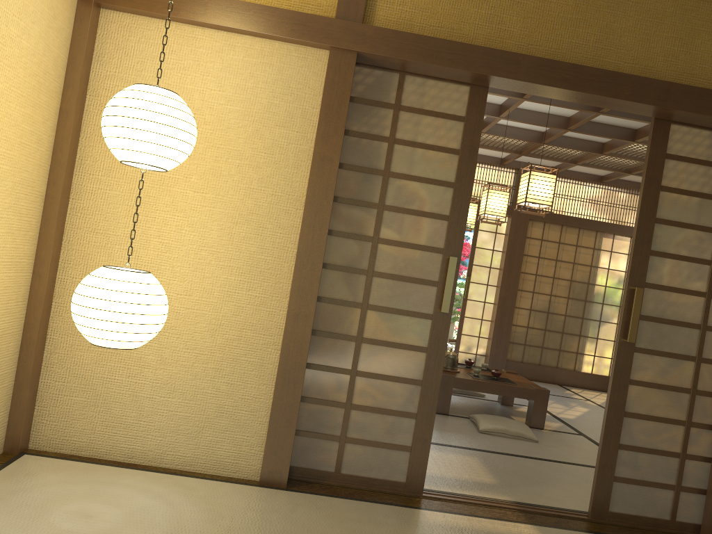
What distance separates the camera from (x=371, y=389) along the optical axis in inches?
130

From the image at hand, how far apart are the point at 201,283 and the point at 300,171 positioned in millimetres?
760

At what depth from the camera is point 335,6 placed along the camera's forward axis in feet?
10.4

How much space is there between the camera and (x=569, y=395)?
7.75 m

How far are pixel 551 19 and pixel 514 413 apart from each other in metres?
3.93

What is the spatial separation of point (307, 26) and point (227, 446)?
2150 millimetres

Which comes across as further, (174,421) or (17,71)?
(174,421)

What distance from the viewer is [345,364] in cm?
330

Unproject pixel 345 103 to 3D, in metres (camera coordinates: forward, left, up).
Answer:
(3.11, 0.05, 0.83)

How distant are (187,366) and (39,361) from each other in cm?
71

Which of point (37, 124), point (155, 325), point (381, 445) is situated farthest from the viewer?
point (381, 445)

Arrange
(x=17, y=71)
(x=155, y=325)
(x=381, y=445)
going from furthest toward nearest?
(x=381, y=445) > (x=17, y=71) > (x=155, y=325)

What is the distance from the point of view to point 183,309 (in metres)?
3.12

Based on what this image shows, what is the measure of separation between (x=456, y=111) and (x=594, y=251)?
6.13 m

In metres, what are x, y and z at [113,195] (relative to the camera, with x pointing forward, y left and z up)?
(3.09, 1.22, 0.36)

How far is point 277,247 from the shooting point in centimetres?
314

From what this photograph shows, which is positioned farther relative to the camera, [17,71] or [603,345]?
[603,345]

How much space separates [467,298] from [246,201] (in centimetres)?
605

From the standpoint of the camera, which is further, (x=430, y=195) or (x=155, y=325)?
(x=430, y=195)

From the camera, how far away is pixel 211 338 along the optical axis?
10.3 feet

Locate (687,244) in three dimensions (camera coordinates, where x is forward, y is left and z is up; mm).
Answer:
(3413, -1834, 125)

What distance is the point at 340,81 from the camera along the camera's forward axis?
3111mm

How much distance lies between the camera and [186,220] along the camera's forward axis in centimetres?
312
